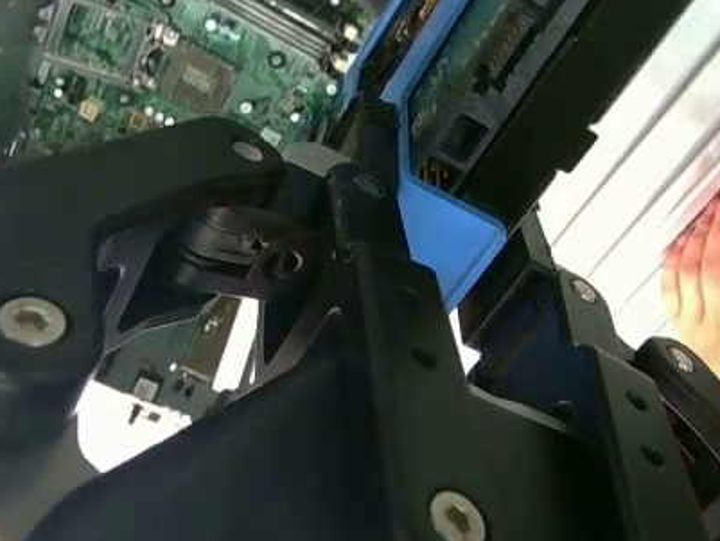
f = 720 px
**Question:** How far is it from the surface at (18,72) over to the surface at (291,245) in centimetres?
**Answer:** Just about 39.8 centimetres.

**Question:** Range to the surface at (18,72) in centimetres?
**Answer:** Approximately 43.7 centimetres.

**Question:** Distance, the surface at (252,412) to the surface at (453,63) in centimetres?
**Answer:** Approximately 8.4 centimetres.

